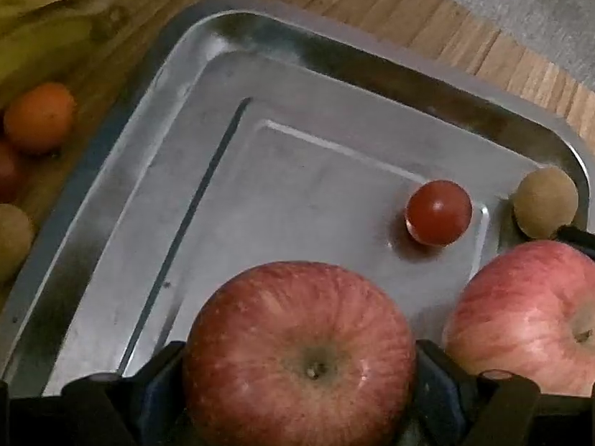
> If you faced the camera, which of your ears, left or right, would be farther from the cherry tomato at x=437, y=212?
right
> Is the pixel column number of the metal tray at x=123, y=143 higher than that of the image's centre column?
no
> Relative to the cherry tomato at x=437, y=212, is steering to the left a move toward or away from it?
away from
